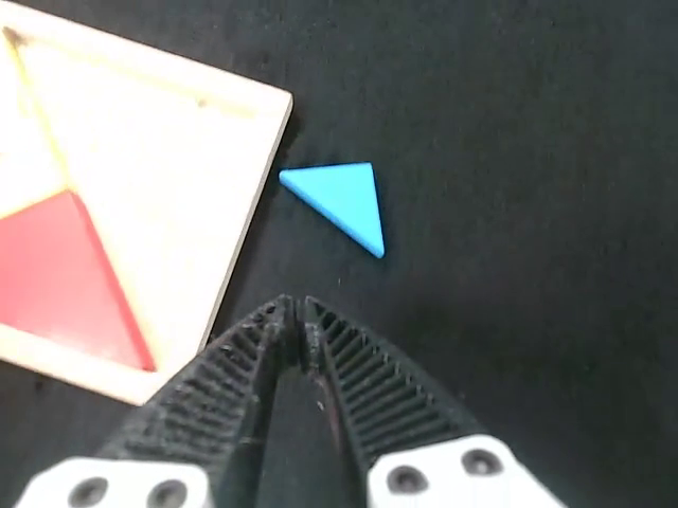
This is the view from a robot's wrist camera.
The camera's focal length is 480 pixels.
(1) Pixel (367, 354) is it farther from camera than pixel (345, 243)?
Solution: nope
(2) Quick one: pixel (529, 64) nearer the lens than pixel (225, 384)?
Solution: nope
(3) What's the difference between how far pixel (63, 440) is and how far pixel (259, 328) is from the camera? Answer in a sentence.
Solution: I'd say 4.3 cm.
(4) How far back from the lens is pixel (66, 321)? Answer in a sentence.
Solution: The camera is 16.2 cm from pixel (66, 321).
(5) If you measured straight from pixel (367, 354) to pixel (63, 440) with a ruler, what would you get? Answer in a sentence.
Solution: I get 11.7 cm.
